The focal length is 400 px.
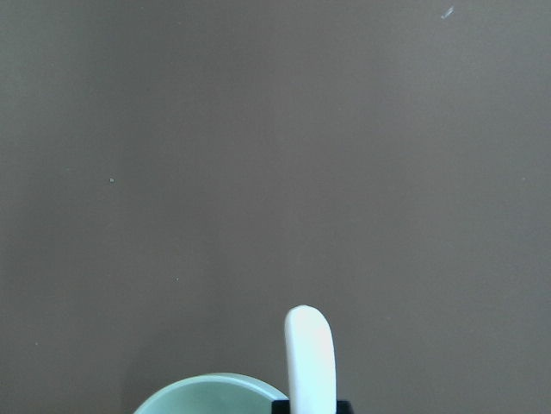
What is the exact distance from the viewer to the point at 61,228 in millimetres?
322

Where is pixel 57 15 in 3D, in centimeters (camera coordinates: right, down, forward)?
(-18.9, -16.4, 34.2)

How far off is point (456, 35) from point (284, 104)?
12.8cm

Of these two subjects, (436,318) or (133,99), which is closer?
(436,318)

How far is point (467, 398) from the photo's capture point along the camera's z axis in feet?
0.830

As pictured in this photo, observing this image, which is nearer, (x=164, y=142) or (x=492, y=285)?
(x=492, y=285)

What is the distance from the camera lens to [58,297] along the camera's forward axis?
317 mm

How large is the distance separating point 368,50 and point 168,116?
0.159 metres

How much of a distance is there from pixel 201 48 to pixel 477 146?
0.215 m

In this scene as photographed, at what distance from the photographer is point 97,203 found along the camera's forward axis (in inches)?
12.50

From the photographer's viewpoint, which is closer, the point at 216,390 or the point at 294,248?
the point at 216,390

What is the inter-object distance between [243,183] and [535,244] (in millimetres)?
199

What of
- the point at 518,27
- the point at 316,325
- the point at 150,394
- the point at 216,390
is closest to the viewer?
the point at 316,325

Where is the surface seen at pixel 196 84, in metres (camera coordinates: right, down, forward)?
(-0.062, -0.094, 0.310)

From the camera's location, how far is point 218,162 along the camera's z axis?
30.0 cm

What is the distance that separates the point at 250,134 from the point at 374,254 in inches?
4.90

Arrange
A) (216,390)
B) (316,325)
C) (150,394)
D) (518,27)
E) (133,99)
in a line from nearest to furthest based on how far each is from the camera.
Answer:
(316,325) → (216,390) → (518,27) → (150,394) → (133,99)

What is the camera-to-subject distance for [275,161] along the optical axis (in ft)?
0.957

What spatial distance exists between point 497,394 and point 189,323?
21.0 cm

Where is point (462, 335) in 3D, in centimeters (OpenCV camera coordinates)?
(12.0, 8.4, 25.7)

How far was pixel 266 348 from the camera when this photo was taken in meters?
0.281

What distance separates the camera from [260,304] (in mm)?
285

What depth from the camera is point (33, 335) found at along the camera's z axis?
0.319 metres
